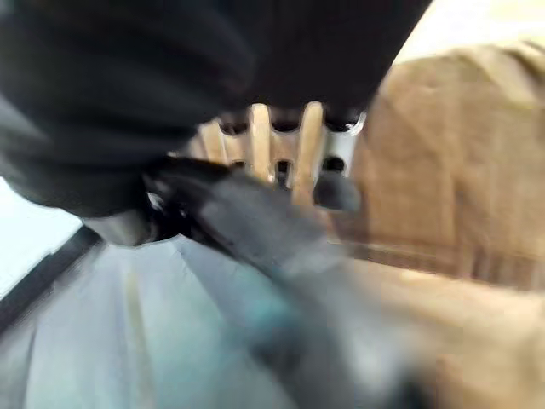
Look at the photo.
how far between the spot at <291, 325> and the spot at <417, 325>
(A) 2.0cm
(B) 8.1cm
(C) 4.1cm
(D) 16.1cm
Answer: C
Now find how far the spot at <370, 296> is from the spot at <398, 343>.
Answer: 1.5cm
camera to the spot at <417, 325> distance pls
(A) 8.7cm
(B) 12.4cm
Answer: A
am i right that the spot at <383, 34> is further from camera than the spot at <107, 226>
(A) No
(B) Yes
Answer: A
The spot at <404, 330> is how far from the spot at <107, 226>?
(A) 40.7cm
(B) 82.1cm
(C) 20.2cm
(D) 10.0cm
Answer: D
